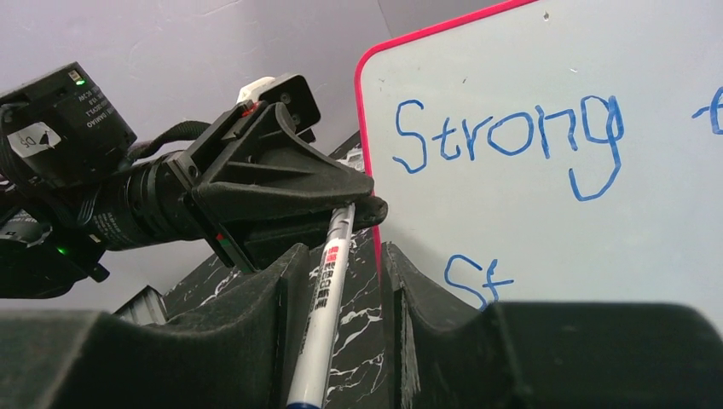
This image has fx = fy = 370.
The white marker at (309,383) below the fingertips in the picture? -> yes
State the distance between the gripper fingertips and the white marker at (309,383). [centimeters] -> 5.9 centimeters
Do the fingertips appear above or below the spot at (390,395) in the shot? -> above
